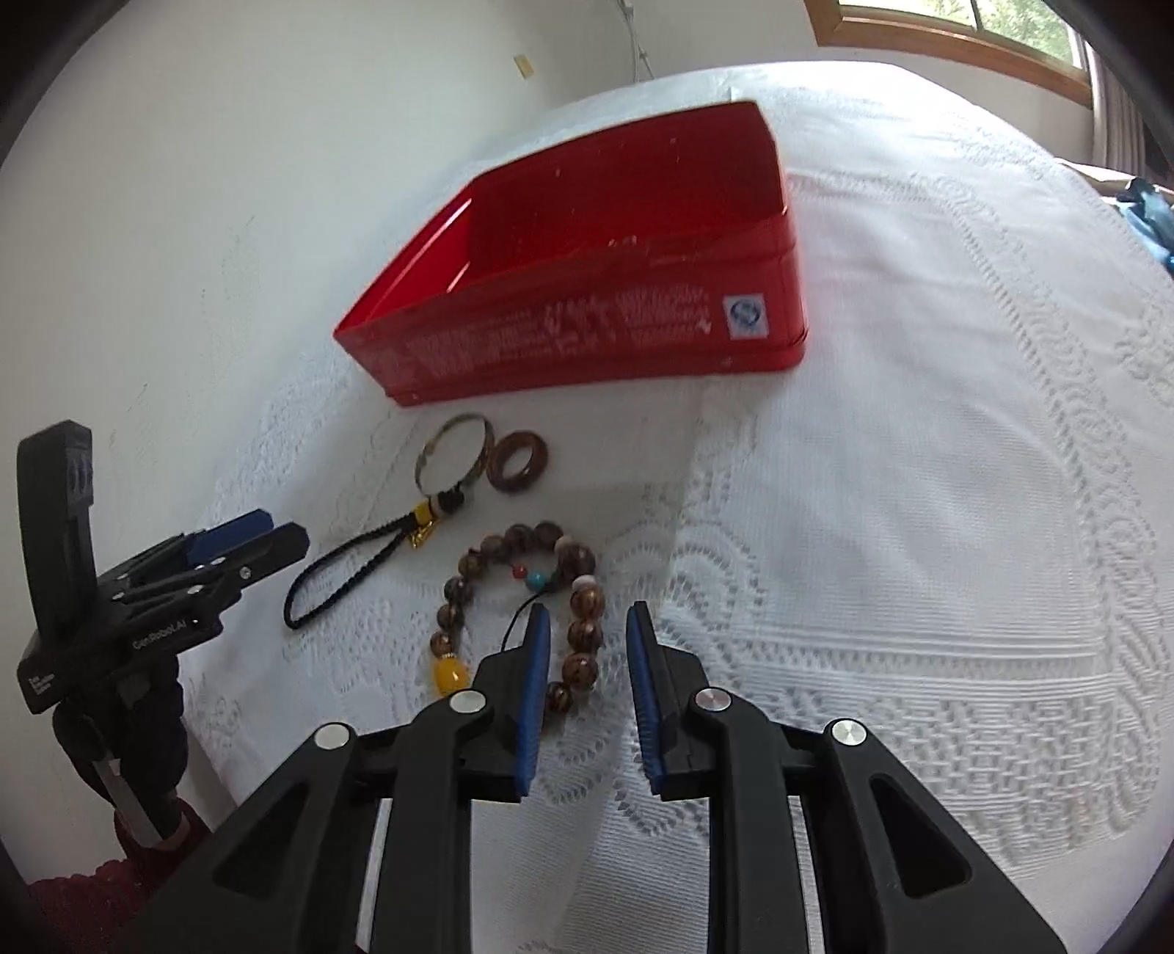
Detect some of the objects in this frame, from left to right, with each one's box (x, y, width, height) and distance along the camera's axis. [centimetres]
1. black braided cord: [283, 484, 182, 146], 19.4 cm
2. red metal box: [335, 102, 472, 303], 13.4 cm
3. brown beaded bracelet: [429, 521, 176, 194], 15.4 cm
4. brown ring: [486, 431, 63, 63], 20.1 cm

